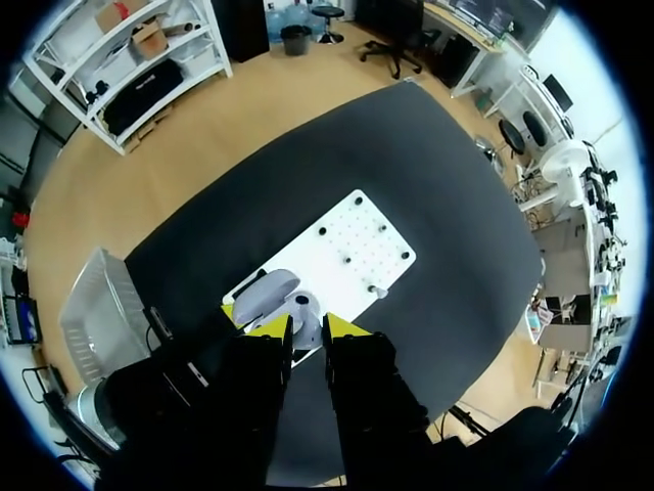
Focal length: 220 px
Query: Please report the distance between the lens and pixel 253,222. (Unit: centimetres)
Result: 35.2 centimetres.
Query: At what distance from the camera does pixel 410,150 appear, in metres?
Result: 0.391 metres.
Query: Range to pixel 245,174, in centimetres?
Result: 36.9 centimetres.
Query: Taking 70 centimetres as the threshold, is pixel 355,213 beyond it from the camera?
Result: No.
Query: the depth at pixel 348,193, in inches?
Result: 14.4 inches.
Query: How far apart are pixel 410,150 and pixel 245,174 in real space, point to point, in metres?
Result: 0.330 metres.
